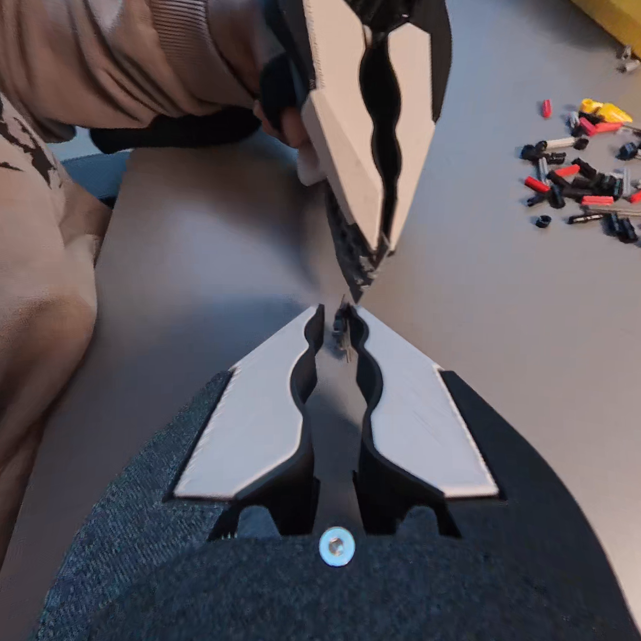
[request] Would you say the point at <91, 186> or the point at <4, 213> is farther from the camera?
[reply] point at <91, 186>
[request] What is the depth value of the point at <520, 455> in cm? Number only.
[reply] 6.6
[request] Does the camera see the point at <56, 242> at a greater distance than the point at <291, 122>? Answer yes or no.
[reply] yes
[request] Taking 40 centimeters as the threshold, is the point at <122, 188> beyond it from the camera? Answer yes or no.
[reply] no
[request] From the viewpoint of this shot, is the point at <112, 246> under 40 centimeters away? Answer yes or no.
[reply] yes
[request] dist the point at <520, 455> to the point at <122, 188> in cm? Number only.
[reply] 32.9
